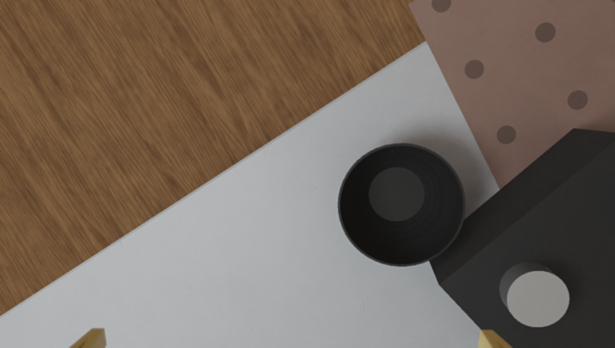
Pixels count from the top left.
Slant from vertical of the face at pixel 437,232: 24 deg
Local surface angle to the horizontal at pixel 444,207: 60 deg
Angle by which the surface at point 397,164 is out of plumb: 47 deg
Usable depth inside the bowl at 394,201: 4.3 cm
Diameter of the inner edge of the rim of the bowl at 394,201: 8.4 cm
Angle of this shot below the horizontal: 79 deg
